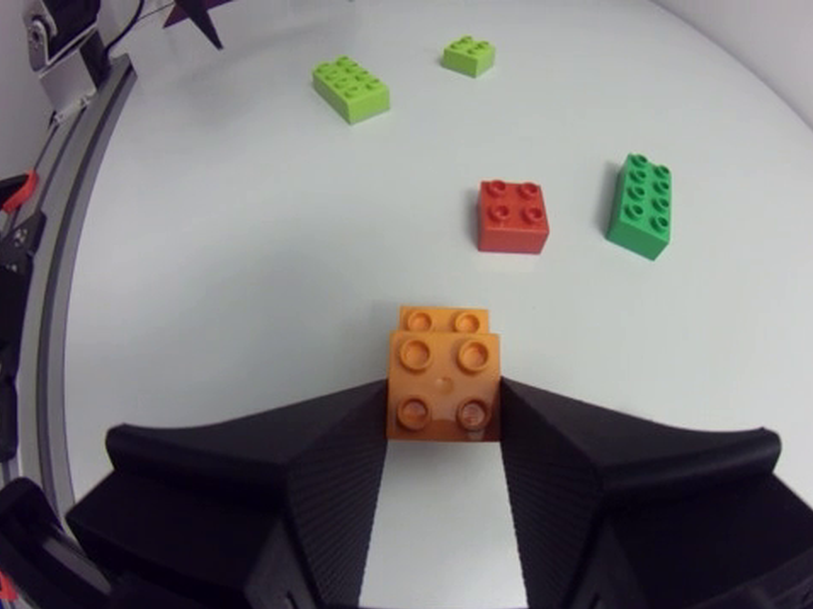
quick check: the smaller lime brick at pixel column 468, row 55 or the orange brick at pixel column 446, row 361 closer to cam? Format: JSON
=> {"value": "orange brick"}
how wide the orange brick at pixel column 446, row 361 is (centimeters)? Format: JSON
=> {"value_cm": 3.2}
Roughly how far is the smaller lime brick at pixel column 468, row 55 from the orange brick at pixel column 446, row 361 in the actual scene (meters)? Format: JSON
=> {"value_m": 0.251}
